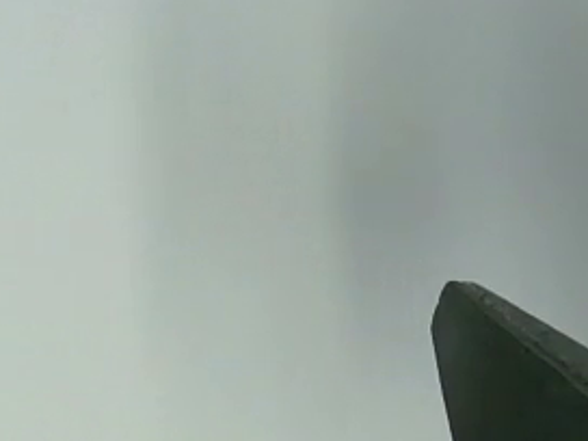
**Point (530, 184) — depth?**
Along the camera's viewing axis, point (530, 184) is 25.6 centimeters out.

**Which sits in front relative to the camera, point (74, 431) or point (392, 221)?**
Between point (392, 221) and point (74, 431), the nearer to the camera turns out to be point (392, 221).

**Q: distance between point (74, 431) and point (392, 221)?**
The distance from point (74, 431) to point (392, 221) is 14.8 centimeters.

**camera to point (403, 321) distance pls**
The z-distance from the camera to point (403, 321) is 26.9 centimeters.

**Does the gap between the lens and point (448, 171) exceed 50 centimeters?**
No.

